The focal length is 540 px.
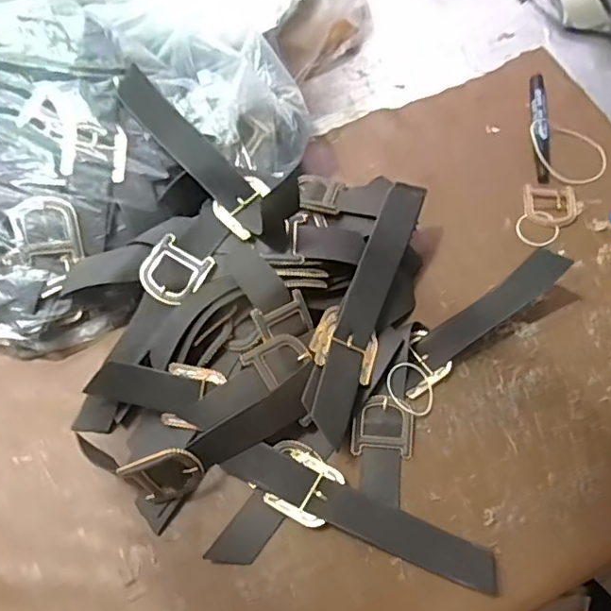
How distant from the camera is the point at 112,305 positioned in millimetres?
488

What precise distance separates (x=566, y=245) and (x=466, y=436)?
0.216 m

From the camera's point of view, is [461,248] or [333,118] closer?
[461,248]

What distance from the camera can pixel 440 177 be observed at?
56.6 centimetres

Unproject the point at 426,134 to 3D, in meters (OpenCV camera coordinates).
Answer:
(0.127, -0.166, 0.597)

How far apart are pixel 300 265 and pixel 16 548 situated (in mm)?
306

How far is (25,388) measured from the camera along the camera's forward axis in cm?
45.9

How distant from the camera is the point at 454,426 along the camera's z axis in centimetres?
41.7

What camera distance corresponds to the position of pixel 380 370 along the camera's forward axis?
43.3 cm

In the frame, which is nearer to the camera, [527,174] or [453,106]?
[527,174]

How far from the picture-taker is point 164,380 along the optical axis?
0.421 meters

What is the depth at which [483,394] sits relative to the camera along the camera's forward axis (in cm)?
43.0

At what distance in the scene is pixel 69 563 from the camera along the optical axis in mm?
375

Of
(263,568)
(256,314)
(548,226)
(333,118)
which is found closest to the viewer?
(263,568)

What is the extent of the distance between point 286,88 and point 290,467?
1.108ft

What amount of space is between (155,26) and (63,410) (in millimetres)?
348

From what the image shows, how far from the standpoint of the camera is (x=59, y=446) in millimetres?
430

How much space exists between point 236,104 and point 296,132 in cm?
5.4

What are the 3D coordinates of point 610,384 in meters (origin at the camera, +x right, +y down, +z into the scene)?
(0.253, 0.067, 0.429)

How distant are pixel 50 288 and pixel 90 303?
3.3 centimetres

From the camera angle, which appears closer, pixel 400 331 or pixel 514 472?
pixel 514 472

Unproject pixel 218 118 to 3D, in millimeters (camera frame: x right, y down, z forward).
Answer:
(-72, -151, 512)

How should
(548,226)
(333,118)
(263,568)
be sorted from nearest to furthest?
(263,568)
(548,226)
(333,118)
